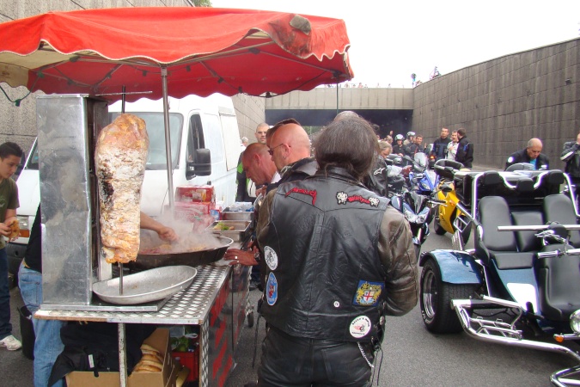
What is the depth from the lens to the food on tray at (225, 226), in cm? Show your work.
Edges: (213, 227), (235, 227)
Actual span parallel to the image plane ≈ 21.0 cm
Span in the image = 235 − 213 = 22 px
Focal length ≈ 460 px
Distance from the camera = focal length × actual span / span in the image = 460 × 21.0 / 22 = 439.1 cm
